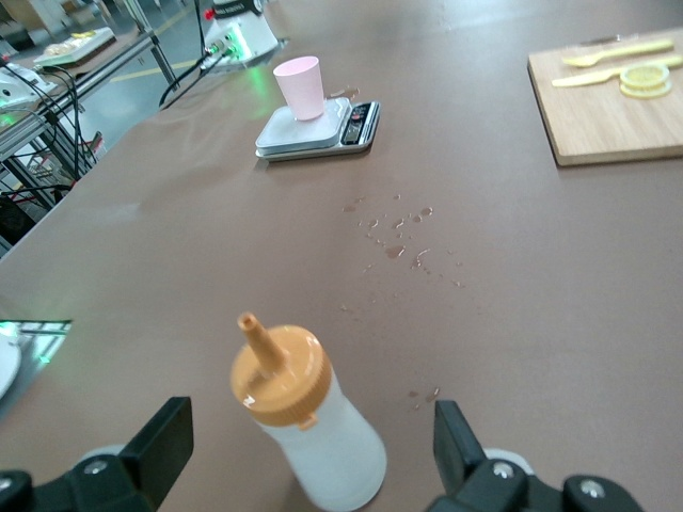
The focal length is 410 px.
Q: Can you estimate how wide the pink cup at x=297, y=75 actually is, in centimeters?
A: 6.6 centimeters
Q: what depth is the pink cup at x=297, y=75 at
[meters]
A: 0.637 meters
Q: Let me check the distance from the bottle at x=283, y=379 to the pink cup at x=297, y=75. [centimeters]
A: 54.9 centimeters
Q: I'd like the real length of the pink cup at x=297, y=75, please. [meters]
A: 0.097 meters
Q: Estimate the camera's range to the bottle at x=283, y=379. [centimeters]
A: 21.3 centimeters
